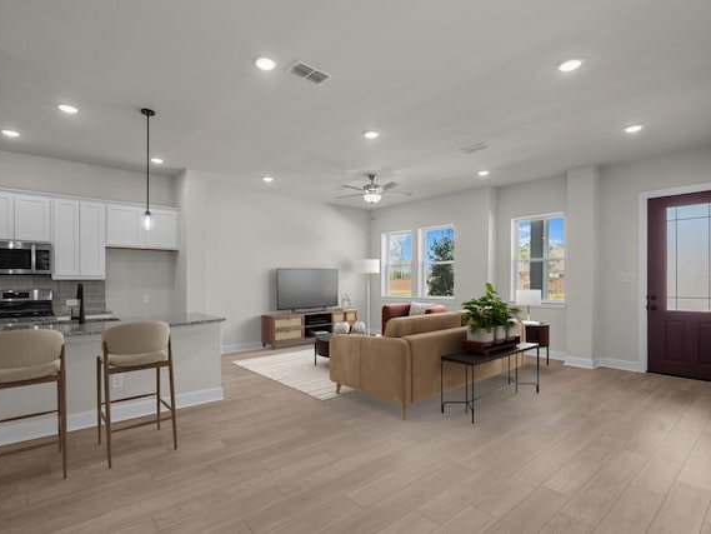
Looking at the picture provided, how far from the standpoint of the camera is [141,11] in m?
2.32

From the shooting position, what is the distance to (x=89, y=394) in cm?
341

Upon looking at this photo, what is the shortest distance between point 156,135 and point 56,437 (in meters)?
3.05

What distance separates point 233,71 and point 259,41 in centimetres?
49

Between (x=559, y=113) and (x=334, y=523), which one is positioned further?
(x=559, y=113)

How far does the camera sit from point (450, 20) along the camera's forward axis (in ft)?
8.10

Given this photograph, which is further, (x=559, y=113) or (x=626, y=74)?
(x=559, y=113)

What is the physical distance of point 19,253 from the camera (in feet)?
15.0

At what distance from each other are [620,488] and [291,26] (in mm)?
3477

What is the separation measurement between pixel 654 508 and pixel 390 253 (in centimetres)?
690

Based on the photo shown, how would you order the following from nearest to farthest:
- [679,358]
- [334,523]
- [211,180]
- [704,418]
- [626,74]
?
1. [334,523]
2. [626,74]
3. [704,418]
4. [679,358]
5. [211,180]

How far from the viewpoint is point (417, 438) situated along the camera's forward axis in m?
3.26

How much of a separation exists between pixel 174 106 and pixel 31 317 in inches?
126

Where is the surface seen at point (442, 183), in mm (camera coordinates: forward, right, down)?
(6728, 1430, -1374)

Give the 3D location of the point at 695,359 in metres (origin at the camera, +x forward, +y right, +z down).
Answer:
(5.09, 4.12, 1.12)

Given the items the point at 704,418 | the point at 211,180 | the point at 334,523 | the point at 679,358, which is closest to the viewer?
the point at 334,523

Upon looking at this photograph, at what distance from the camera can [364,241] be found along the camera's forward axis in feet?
29.5

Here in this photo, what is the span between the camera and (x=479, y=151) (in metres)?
5.09

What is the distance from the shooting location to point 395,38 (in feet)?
8.64

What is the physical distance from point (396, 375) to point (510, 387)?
1.76m

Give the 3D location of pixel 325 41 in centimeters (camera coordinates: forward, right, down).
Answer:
(266, -20, -147)

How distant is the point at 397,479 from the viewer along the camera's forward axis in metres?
2.62

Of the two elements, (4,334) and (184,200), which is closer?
(4,334)
